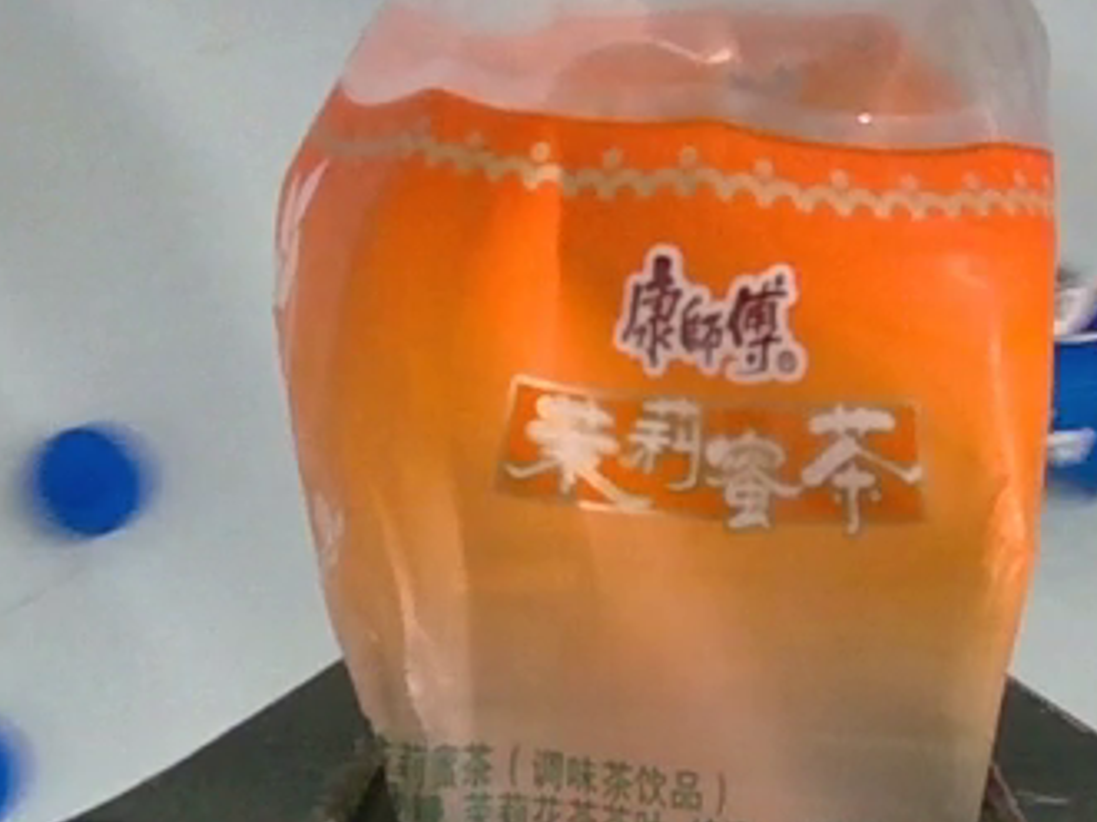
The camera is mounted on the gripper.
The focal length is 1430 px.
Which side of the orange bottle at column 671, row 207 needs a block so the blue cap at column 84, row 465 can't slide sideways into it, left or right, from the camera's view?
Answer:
Left.
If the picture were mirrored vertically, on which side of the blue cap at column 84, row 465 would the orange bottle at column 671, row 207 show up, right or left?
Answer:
Right.
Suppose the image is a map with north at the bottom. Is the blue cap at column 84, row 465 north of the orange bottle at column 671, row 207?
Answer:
Yes.
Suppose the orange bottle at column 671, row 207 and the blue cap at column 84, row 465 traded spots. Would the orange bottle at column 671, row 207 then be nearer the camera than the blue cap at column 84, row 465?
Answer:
No.
